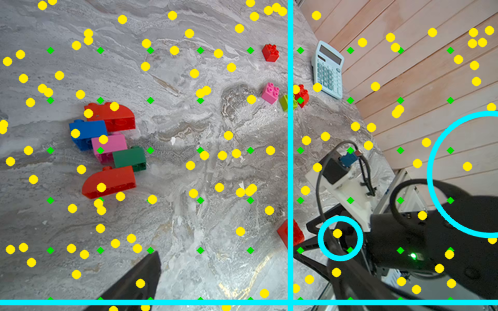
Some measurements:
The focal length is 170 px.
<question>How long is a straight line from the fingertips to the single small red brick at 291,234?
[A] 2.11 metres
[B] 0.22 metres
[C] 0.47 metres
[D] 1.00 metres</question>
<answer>[B] 0.22 metres</answer>
